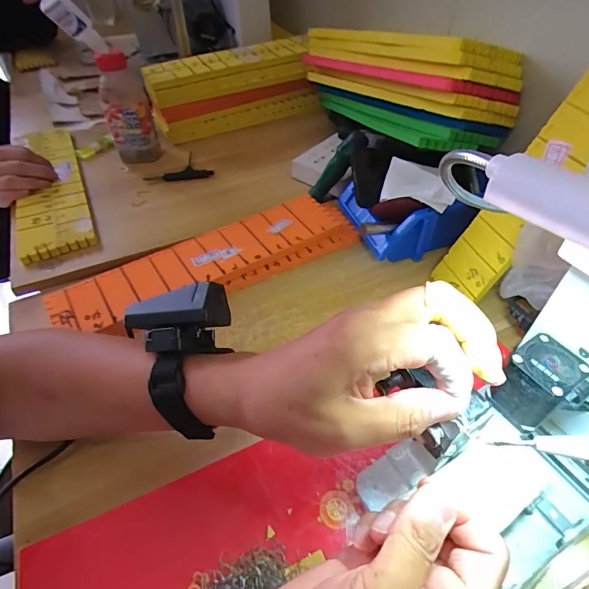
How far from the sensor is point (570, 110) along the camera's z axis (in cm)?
37.0

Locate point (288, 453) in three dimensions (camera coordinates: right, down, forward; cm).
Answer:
(-0.5, 13.9, 36.1)

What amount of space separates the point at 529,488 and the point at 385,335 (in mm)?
194

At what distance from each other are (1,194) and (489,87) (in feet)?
2.209

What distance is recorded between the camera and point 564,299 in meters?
0.294

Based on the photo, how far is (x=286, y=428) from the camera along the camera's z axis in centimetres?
22.5

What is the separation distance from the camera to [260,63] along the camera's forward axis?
74.7 cm

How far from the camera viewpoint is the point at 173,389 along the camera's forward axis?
26.9 centimetres

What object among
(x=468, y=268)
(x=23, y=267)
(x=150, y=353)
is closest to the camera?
(x=150, y=353)

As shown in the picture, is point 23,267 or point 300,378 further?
point 23,267

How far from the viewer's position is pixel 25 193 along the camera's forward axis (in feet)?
2.009

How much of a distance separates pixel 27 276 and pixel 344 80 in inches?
21.67

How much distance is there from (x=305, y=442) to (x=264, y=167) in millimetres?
558

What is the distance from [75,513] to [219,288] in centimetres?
22.9

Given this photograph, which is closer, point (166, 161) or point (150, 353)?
point (150, 353)

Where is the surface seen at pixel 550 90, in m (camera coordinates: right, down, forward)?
(0.296, -0.236, 0.477)

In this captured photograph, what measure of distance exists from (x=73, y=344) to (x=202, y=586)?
203mm

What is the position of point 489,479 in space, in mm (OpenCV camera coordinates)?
(143, 136, 303)

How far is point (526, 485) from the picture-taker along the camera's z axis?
0.298 meters

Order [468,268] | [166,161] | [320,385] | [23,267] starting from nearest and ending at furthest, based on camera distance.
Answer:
[320,385] → [468,268] → [23,267] → [166,161]

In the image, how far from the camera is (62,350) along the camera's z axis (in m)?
0.314

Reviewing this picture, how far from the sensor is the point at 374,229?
1.557 ft
